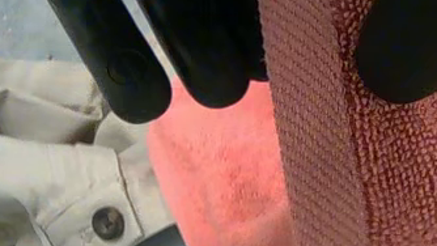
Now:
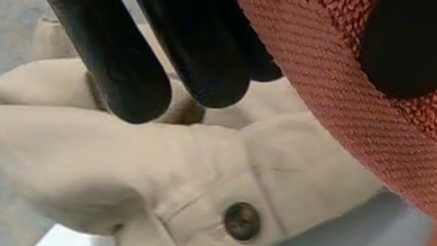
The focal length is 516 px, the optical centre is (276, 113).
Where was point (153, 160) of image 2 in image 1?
[35, 173]
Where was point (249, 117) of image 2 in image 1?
[131, 140]
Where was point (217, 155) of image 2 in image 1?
[91, 167]
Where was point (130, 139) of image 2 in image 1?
[16, 156]
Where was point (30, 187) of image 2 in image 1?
out of view
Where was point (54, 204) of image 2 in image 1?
out of view
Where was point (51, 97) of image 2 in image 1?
out of view
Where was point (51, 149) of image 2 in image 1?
out of view
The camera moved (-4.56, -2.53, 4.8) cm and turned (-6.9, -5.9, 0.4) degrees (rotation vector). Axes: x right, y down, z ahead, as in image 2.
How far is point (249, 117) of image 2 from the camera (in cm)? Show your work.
In image 1: (131, 140)
Lens distortion: small
With the camera's turn undone = (131, 140) rotated by (6.9, 5.9, -0.4) degrees = (187, 79)
Disparity in x = 187 − 249 = -62 px
Pixels from centre = 187 − 276 = -89 px
Depth = (focal length × move right − pixels from centre × move ahead) ÷ disparity = (516 × (-4.56) − (-89) × 4.8) ÷ (-62) = (-2352.96 − (-427.2)) ÷ (-62) = -1925.76 ÷ (-62) = 31.1 cm
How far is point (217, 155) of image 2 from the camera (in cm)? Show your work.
In image 1: (91, 167)
Lens distortion: small
With the camera's turn undone = (91, 167) rotated by (6.9, 5.9, -0.4) degrees = (150, 105)
Disparity in x = 150 − 217 = -67 px
Pixels from centre = 150 − 276 = -126 px
Depth = (focal length × move right − pixels from centre × move ahead) ÷ disparity = (516 × (-4.56) − (-126) × 4.8) ÷ (-67) = (-2352.96 − (-604.8)) ÷ (-67) = -1748.16 ÷ (-67) = 26.1 cm
